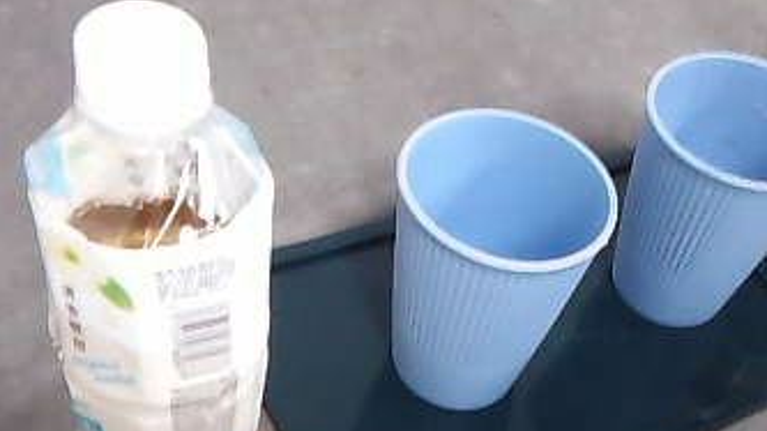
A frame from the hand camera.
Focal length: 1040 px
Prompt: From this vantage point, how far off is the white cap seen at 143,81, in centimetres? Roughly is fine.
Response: 25 cm

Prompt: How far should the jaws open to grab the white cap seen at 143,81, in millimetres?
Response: 31 mm

